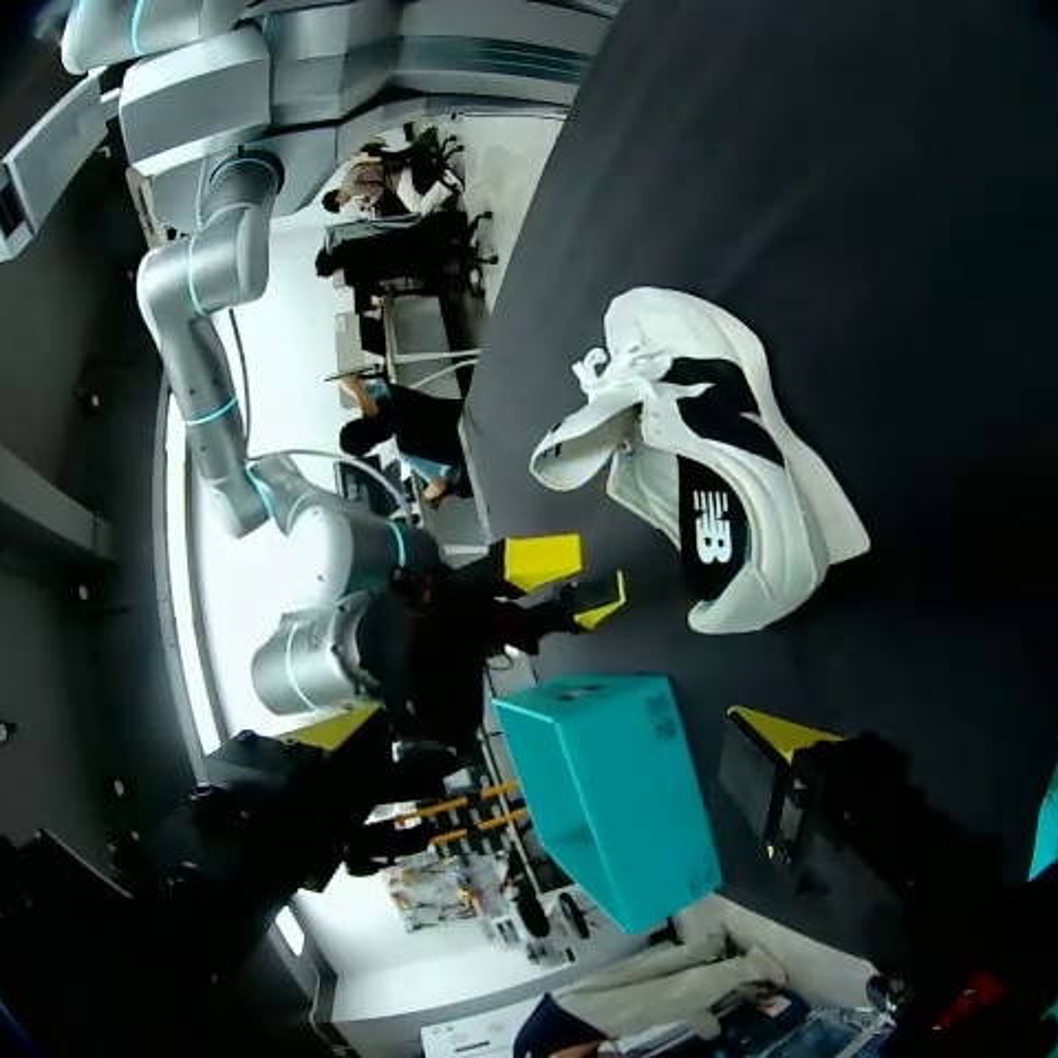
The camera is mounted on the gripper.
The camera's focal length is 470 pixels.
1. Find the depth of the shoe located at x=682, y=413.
249 millimetres
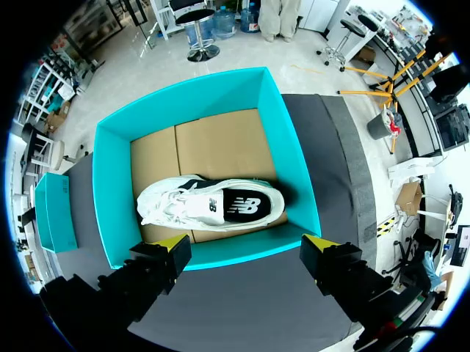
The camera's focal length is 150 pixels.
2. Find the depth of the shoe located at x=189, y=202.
232 millimetres
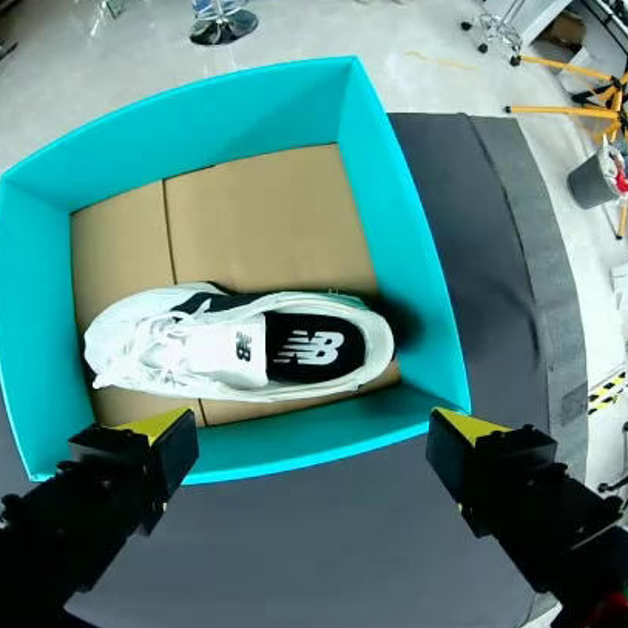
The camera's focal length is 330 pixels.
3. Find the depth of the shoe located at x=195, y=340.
232 millimetres
